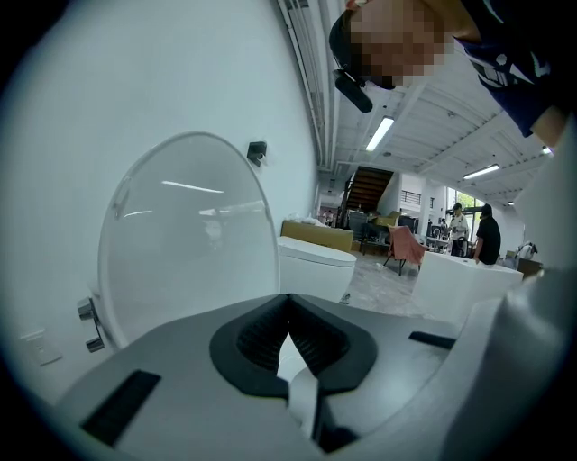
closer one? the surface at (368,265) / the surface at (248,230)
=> the surface at (248,230)
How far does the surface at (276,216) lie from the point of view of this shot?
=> 1.45 m
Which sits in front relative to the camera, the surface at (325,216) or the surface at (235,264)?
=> the surface at (235,264)
